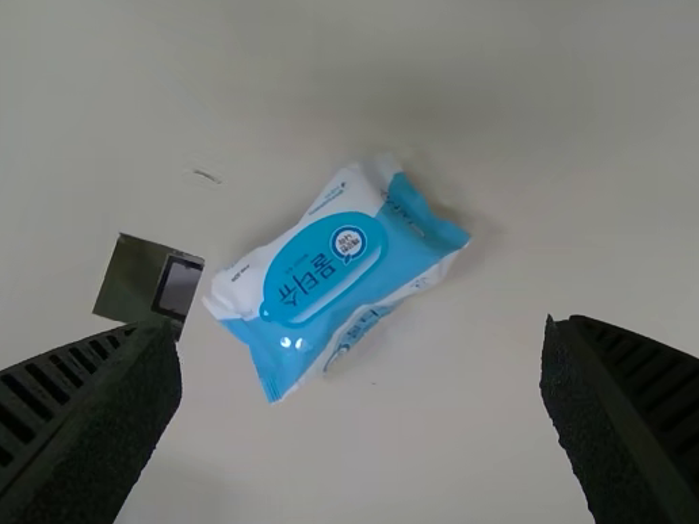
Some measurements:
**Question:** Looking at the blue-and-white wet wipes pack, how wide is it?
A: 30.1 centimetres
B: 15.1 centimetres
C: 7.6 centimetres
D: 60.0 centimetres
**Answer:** C: 7.6 centimetres

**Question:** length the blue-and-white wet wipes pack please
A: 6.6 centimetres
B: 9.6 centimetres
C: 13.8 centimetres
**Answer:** C: 13.8 centimetres

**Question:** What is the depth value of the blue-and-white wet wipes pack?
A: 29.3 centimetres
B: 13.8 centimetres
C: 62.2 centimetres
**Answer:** A: 29.3 centimetres

